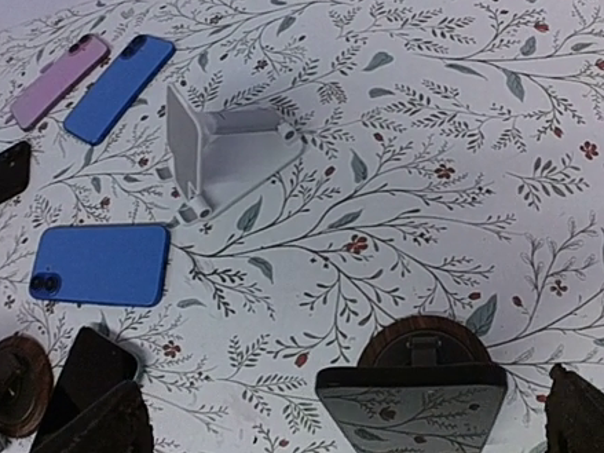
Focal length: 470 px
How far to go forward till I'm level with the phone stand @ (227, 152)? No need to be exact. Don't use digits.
Thirty-one centimetres.

